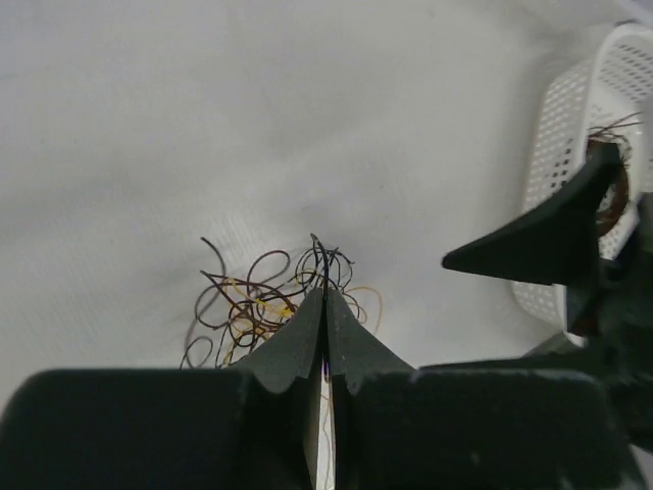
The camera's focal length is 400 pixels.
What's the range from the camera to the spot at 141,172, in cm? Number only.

34.2

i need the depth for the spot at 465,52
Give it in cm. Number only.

44.6

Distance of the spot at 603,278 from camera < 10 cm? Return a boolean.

false

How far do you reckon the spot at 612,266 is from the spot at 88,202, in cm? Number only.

37.4

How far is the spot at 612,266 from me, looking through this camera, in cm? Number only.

21.8

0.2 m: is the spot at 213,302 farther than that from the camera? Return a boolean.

true

